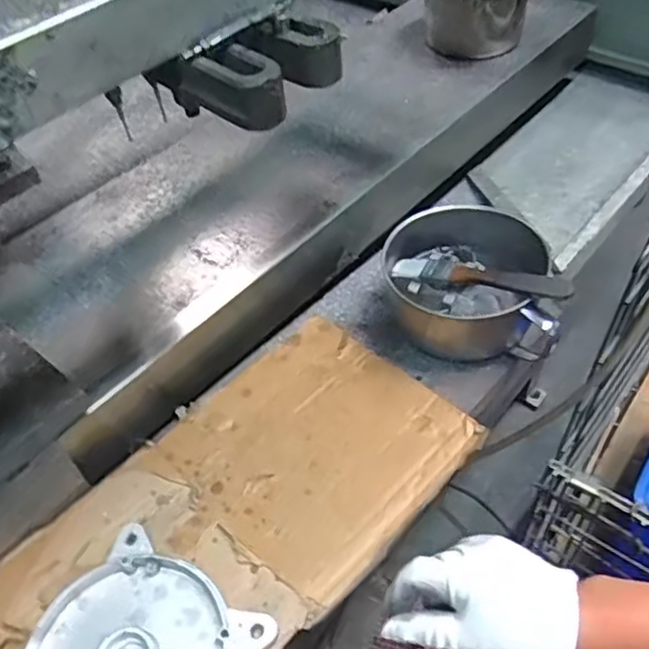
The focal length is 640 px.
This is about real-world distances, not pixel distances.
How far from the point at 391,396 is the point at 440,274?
120 millimetres

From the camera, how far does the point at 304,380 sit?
582mm

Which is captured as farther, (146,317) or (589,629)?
(146,317)

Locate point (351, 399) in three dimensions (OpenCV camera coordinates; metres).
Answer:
(0.024, 0.066, 0.564)

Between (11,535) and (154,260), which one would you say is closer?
(11,535)

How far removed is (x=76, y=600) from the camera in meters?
0.465

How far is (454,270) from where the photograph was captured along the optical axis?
1.855 ft

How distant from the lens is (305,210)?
0.677m

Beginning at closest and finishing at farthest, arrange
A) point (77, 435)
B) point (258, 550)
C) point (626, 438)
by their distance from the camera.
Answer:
1. point (258, 550)
2. point (77, 435)
3. point (626, 438)

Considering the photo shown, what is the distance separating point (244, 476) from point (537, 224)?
1.651 feet

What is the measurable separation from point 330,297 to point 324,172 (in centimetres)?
15.1

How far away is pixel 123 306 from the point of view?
0.598 m

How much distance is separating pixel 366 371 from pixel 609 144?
1.863 ft

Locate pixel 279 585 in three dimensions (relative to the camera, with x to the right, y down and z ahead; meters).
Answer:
(-0.032, 0.190, 0.463)

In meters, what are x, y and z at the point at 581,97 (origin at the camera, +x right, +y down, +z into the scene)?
(0.408, -0.360, 0.996)

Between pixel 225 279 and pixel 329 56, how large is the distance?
0.997 feet

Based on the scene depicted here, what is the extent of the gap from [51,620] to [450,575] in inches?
10.96

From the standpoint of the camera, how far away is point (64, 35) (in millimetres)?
294

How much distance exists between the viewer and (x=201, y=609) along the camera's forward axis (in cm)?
45.4

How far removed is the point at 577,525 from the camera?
2.949 feet

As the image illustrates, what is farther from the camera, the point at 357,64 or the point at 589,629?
the point at 357,64

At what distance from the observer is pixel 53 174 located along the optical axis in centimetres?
94.8

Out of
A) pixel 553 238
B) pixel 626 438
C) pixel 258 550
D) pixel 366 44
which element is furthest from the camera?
pixel 626 438
